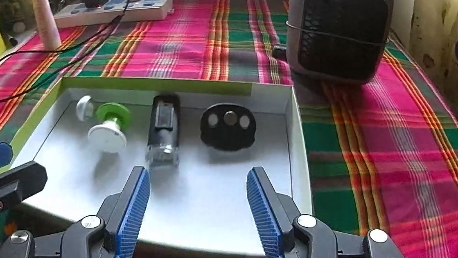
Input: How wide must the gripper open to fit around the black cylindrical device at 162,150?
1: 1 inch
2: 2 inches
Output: 1
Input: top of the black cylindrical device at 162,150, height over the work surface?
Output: 1 inch
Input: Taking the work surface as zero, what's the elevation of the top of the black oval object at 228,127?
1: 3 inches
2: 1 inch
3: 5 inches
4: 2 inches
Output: 2
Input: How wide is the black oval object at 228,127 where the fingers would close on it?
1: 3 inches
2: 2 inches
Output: 2
